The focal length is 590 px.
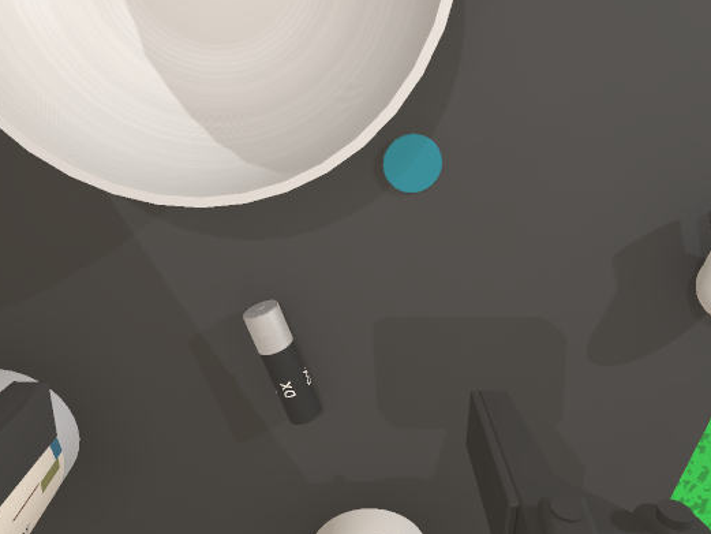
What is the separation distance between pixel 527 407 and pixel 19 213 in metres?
0.215

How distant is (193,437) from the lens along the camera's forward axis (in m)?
0.253

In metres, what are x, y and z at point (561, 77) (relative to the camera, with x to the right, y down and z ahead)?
(0.072, -0.066, 0.203)

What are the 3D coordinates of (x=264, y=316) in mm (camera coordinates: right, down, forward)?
(-34, 18, 218)

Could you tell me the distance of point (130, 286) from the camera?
0.745 ft

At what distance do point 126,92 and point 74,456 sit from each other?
15.6 cm

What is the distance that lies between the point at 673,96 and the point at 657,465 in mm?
160

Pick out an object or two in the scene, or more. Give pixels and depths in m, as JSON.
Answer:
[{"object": "coin", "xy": [412, 163], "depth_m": 0.210}, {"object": "bowl", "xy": [187, 47], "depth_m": 0.193}, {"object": "battery", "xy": [283, 361], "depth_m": 0.224}]

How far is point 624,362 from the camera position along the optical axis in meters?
0.244

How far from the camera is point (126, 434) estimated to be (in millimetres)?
251

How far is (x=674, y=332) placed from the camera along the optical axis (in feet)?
0.787

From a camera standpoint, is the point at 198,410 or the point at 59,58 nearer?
the point at 59,58

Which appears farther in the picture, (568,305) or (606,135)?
(568,305)

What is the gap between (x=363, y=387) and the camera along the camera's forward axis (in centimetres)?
24.6

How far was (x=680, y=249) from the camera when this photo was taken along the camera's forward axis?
0.227m

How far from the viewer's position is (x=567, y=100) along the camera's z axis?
206 millimetres

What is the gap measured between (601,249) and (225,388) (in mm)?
160
